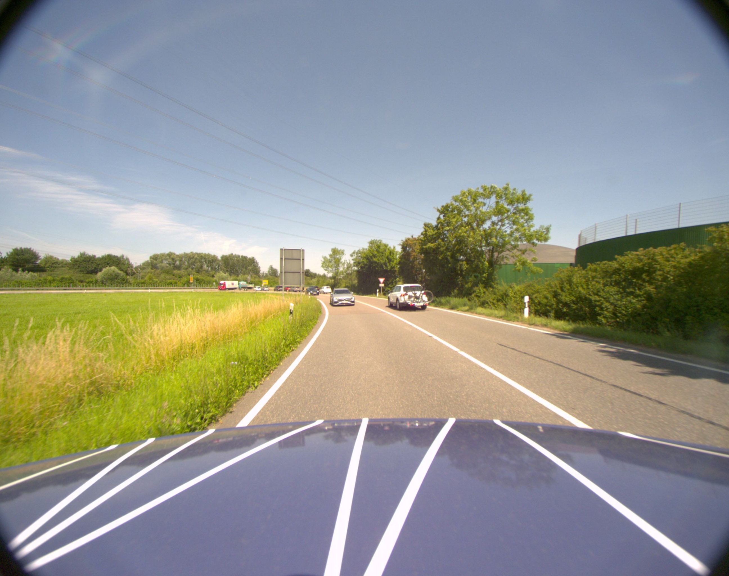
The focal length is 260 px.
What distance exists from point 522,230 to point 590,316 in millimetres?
7421

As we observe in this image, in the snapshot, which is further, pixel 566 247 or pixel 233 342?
pixel 566 247

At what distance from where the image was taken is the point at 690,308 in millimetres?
6409

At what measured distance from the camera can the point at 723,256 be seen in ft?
20.8

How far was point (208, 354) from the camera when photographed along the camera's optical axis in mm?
5976

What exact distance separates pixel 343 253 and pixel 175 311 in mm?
39550

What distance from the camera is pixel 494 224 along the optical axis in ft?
62.2

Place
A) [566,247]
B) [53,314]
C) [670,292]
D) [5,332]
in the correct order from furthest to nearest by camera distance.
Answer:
[566,247], [53,314], [5,332], [670,292]

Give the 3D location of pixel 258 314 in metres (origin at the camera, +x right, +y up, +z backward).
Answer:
(-4.19, -0.92, -10.03)

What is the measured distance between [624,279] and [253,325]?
13.0 meters

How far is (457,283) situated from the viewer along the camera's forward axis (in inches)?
797

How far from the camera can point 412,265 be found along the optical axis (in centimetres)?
2748

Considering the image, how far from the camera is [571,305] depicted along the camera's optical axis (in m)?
9.69

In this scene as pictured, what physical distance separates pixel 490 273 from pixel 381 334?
11399 mm

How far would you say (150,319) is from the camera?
66.2 feet

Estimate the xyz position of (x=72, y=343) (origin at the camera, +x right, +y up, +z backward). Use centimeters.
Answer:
(-1426, -256, -1246)

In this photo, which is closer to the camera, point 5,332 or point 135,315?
point 5,332

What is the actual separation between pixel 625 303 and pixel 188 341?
12.3 metres

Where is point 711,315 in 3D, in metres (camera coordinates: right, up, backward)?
(8.42, -0.61, -6.24)

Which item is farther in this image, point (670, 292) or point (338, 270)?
point (338, 270)

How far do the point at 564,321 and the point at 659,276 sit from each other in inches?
126

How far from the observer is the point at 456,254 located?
753 inches

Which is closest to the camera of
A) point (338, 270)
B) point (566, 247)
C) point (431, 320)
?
point (431, 320)
